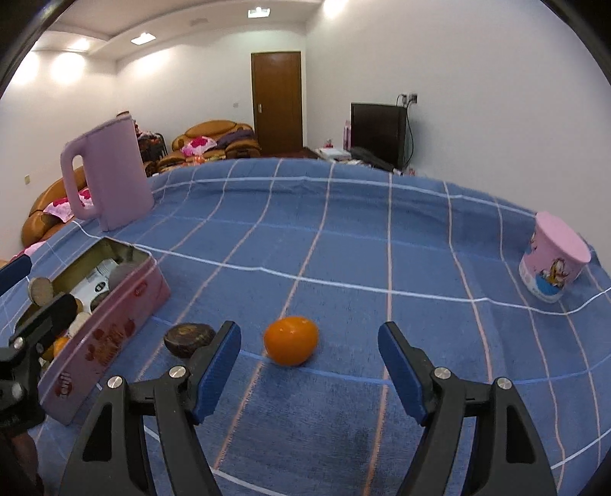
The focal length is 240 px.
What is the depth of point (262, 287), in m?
0.220
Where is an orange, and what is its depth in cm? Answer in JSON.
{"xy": [291, 345], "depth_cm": 14.4}
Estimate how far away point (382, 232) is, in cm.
29.1
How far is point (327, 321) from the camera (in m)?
0.187
